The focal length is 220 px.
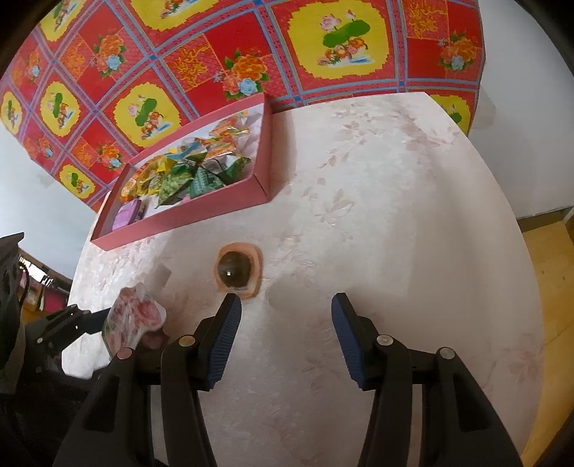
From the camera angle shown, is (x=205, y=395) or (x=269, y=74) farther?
(x=269, y=74)

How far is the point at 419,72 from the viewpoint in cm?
18.7

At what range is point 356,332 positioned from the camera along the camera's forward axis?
0.261ft

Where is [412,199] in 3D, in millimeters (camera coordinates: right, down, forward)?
(91, -30, 141)

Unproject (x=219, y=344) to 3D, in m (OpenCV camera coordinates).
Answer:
(-0.028, 0.042, 0.078)

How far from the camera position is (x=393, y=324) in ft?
0.36

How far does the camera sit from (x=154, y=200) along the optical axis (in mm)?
253

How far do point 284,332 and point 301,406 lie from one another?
4.9 centimetres

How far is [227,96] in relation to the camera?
0.798 ft

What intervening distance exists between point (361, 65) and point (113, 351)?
384 millimetres

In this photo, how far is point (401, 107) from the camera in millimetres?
194

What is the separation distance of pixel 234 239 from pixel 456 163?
7.94 inches

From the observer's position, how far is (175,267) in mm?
184

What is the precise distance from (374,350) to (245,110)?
0.996 ft

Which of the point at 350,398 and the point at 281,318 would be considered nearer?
the point at 350,398

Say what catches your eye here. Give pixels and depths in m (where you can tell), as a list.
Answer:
- small round jelly cup (235, 271): 0.148 m
- red-and-yellow floral cloth (222, 54)

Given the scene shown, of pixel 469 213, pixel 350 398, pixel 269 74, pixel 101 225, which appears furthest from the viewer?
pixel 101 225

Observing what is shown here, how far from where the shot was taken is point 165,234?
212 millimetres
